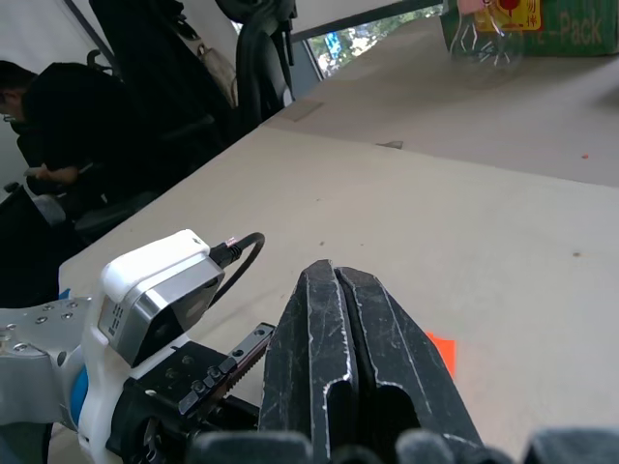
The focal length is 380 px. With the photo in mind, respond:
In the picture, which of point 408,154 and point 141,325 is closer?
point 141,325

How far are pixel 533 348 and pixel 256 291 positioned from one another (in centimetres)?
19.9

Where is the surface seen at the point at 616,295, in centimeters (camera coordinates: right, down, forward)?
(15.1, 3.3, 18.3)

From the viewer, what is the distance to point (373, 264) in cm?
27.6

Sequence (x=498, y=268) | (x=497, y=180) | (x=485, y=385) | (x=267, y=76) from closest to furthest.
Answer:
1. (x=485, y=385)
2. (x=498, y=268)
3. (x=497, y=180)
4. (x=267, y=76)

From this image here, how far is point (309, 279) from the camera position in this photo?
8.1 centimetres

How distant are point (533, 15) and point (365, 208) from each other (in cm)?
25.4

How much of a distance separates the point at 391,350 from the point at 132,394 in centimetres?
14.2

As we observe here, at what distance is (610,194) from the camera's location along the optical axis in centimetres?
22.7

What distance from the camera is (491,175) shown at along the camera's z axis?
0.29 meters

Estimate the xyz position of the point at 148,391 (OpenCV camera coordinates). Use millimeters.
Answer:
(-69, 70, 160)

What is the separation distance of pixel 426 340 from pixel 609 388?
0.15m

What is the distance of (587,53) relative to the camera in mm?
353

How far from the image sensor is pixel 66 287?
0.49 m

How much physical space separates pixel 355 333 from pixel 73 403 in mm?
171

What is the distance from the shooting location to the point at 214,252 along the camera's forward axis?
183 millimetres

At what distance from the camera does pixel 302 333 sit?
0.07 m

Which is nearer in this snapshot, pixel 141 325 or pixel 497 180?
pixel 141 325

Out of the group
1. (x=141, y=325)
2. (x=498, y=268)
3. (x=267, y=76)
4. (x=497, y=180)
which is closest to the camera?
(x=141, y=325)

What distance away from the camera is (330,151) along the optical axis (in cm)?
45.1

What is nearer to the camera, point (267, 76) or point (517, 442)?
point (517, 442)

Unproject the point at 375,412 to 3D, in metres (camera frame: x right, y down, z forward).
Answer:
(0.011, 0.030, 0.061)

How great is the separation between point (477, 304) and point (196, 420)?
6.27 inches
